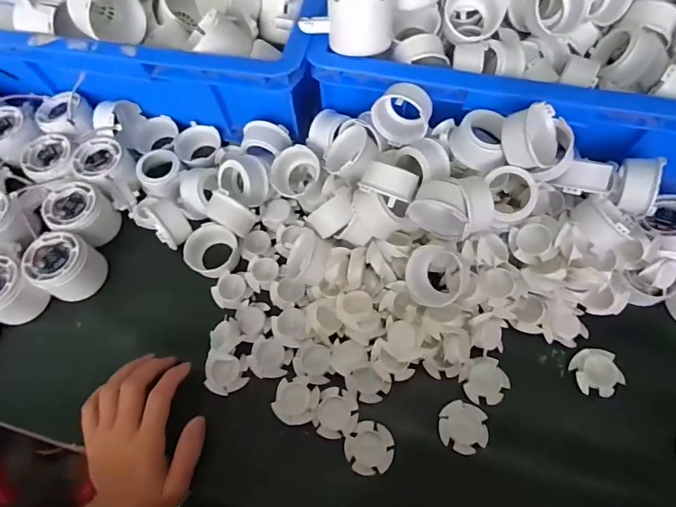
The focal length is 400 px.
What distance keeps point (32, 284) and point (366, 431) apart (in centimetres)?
34.1

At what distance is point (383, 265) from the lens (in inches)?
14.16

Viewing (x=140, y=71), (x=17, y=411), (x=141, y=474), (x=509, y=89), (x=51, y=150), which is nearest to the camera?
(x=141, y=474)

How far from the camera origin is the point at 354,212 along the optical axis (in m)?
0.36

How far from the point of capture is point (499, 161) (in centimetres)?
35.7

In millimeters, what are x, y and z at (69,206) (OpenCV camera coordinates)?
(-276, -48, 414)

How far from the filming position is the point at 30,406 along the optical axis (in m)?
0.53

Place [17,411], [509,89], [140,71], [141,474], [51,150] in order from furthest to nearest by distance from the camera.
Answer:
[17,411], [51,150], [140,71], [509,89], [141,474]

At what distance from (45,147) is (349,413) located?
0.43 metres

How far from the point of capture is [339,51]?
37.4 cm

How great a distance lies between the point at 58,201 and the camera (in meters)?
0.42

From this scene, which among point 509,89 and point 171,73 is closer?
point 509,89

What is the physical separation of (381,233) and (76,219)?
30.4 cm

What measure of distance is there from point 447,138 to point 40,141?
1.431 ft

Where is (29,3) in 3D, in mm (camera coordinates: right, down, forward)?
(-313, -254, 409)

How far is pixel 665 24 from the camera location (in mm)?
378

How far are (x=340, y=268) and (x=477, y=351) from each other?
145mm

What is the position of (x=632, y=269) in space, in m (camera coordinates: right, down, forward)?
(0.270, 0.014, 0.370)

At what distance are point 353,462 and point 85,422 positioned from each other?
0.748ft

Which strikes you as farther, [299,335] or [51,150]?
[51,150]

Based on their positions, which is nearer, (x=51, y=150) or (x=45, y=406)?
(x=51, y=150)

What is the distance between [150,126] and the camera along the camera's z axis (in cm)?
48.6

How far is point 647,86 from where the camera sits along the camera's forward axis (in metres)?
0.38
